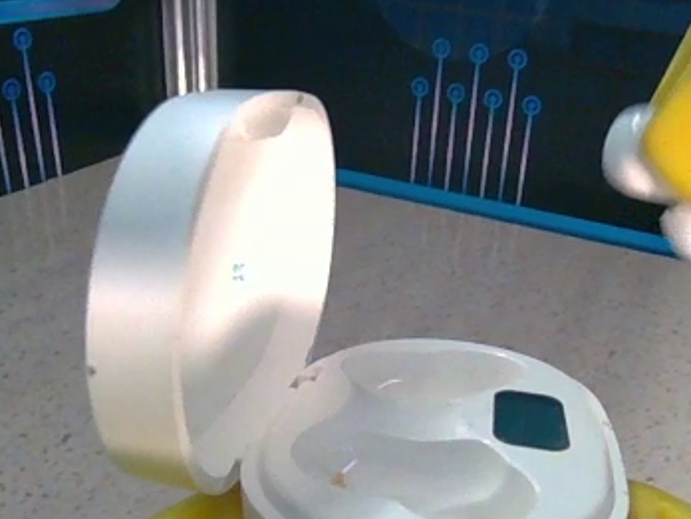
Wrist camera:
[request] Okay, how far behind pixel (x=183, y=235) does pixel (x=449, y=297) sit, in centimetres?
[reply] 47.1
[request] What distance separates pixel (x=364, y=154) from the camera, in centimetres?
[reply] 78.9
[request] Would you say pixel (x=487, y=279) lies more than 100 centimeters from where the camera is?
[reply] nope
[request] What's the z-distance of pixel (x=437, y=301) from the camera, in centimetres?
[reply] 53.0
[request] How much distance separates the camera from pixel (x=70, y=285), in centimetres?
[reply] 53.9
